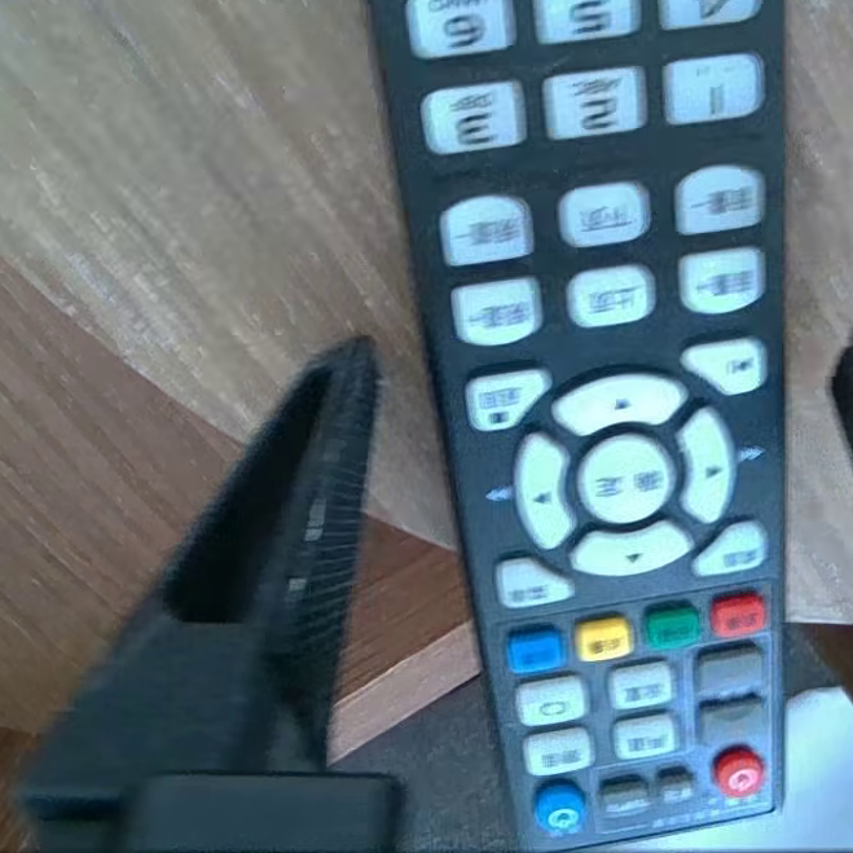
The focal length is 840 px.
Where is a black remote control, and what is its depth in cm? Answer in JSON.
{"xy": [581, 35], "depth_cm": 9.6}
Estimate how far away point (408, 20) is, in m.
0.095
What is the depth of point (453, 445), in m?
0.111
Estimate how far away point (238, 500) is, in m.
0.089
